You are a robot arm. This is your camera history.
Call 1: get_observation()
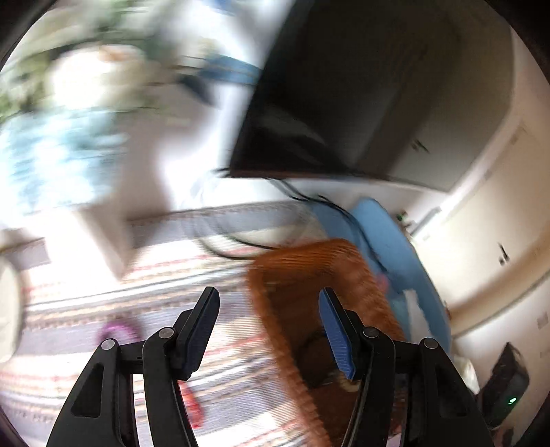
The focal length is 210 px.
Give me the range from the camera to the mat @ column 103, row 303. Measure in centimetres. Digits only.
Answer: 18.8
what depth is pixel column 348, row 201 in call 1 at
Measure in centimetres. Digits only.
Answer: 52.5
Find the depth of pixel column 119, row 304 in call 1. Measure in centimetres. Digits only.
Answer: 19.7
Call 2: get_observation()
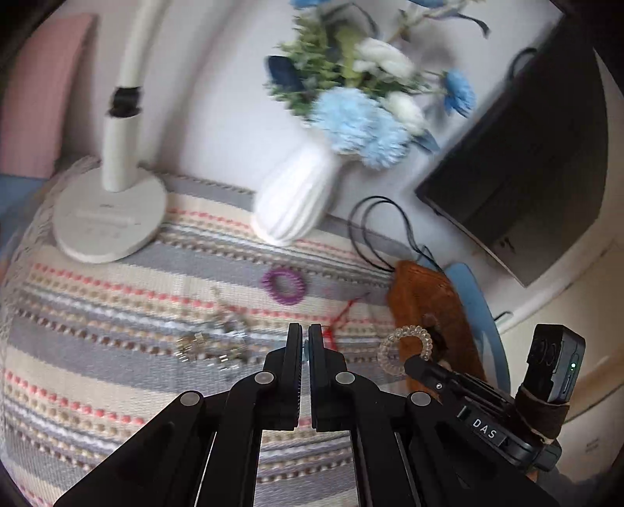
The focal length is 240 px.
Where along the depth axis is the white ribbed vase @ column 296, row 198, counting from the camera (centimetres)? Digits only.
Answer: 26.3
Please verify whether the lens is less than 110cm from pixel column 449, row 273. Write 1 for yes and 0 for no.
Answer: 1
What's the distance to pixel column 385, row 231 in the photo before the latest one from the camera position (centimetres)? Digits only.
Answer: 40.5
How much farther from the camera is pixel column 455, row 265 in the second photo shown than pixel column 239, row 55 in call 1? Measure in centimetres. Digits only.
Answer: 41.0
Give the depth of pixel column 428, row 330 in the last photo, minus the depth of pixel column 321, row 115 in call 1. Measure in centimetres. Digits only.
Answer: 18.2
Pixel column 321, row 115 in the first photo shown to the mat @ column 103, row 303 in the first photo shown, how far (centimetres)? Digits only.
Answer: 30.5
